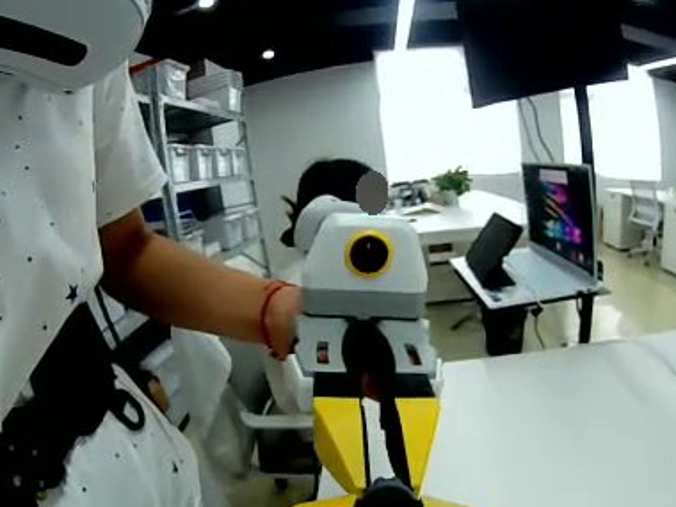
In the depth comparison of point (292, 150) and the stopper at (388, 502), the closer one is the stopper at (388, 502).
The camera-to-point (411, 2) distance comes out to 2.54 m.
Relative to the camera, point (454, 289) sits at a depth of 3.07 m.
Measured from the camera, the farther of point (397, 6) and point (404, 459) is point (397, 6).
